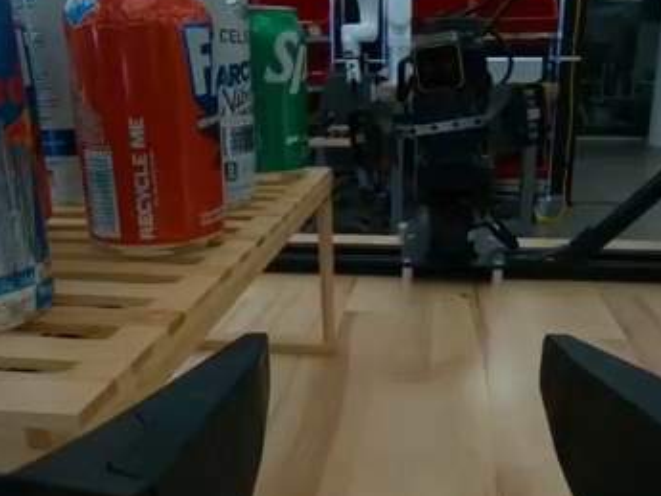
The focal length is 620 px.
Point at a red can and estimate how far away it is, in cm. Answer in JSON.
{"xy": [138, 31], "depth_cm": 25.3}
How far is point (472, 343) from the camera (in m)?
0.587
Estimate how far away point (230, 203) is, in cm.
37.1
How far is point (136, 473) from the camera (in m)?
0.059
